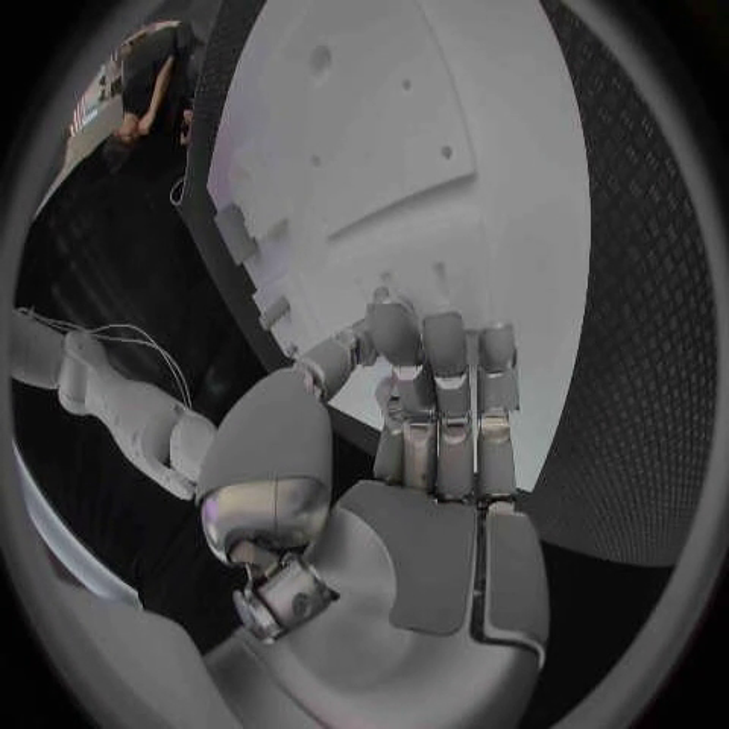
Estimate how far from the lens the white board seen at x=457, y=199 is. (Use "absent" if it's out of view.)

Estimated at 8.9 centimetres.

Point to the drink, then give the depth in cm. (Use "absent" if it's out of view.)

absent

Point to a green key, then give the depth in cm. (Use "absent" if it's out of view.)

absent

